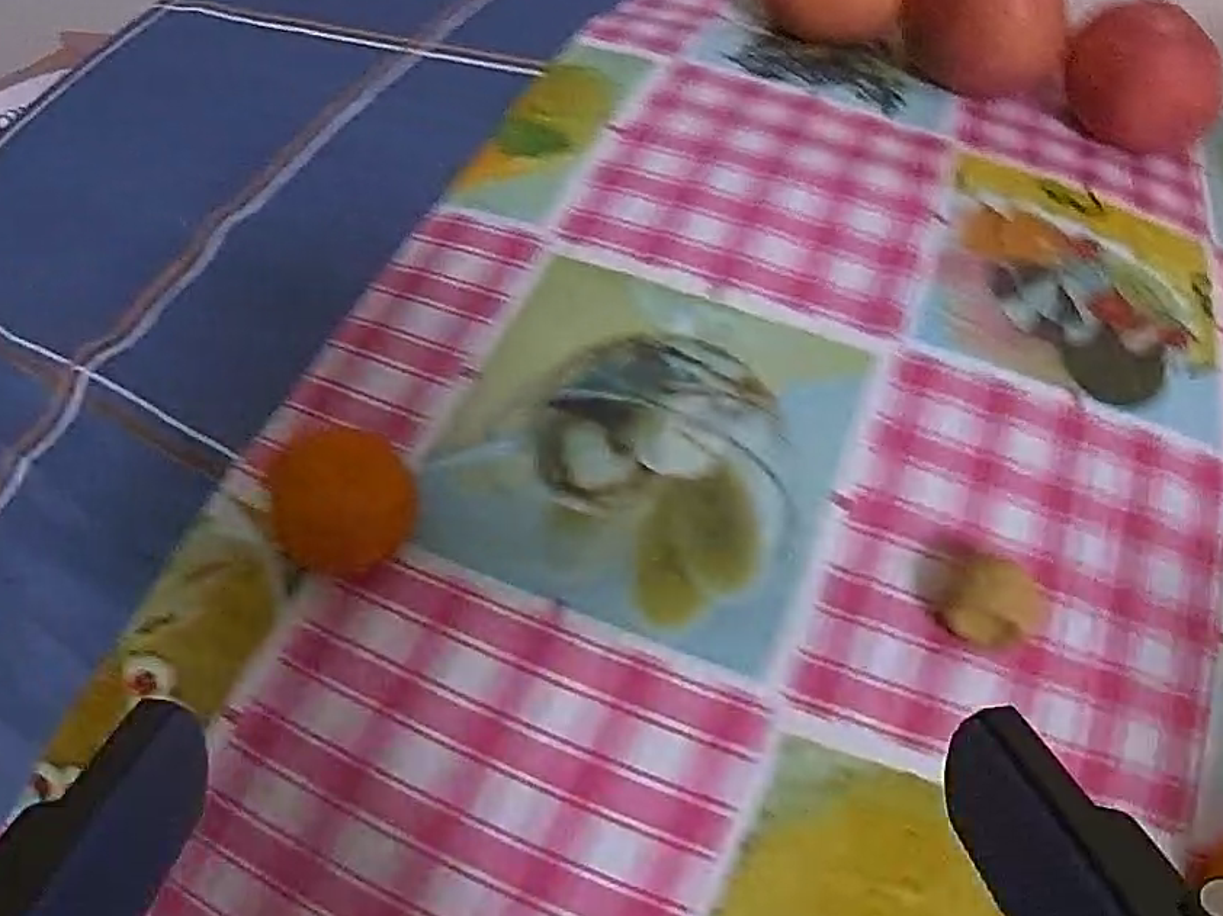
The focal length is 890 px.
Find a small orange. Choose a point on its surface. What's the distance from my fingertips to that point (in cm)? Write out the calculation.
Where the fingertips would meet: at (566, 674), depth: about 13.1 cm
Small orange: at (339, 488), depth: about 21.7 cm
Forward = object depth - fingertip depth = 21.7 - 13.1 = 8.6 cm
Right of the fingertips: about -5.7 cm
Down from the fingertips: about -2.3 cm
Straight-line distance = sqrt(forward^2 + right^2 + down^2) = sqrt(8.6^2 + (-5.7)^2 + (-2.3)^2) = 10.6 cm
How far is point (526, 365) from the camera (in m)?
0.27
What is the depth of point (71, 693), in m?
0.22
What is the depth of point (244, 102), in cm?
37.8
